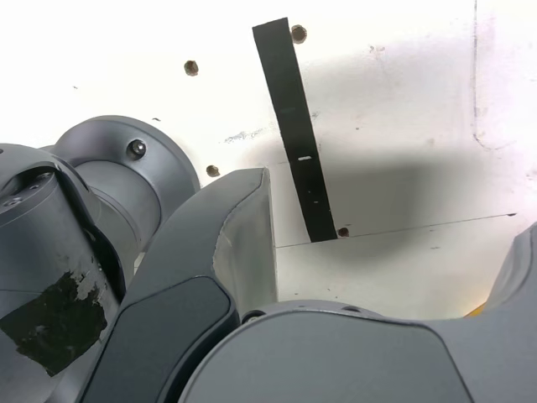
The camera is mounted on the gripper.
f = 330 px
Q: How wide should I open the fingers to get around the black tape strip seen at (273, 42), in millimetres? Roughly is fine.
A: 19 mm.
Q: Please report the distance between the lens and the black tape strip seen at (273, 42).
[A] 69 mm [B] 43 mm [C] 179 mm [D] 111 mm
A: C
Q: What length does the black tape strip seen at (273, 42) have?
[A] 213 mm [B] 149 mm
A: B
